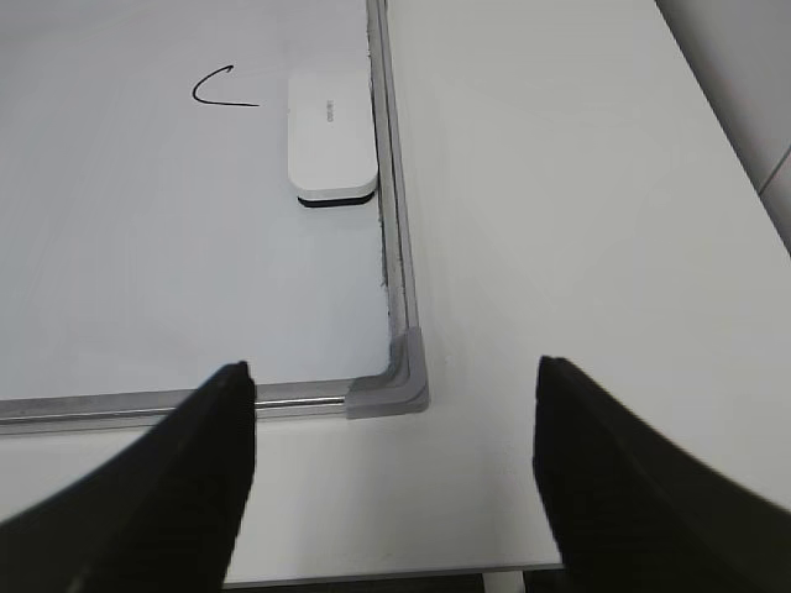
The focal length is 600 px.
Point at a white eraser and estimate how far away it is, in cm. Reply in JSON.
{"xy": [334, 166], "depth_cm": 43.0}
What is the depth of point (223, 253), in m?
0.40
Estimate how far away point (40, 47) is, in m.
0.53
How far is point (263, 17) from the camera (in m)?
0.55
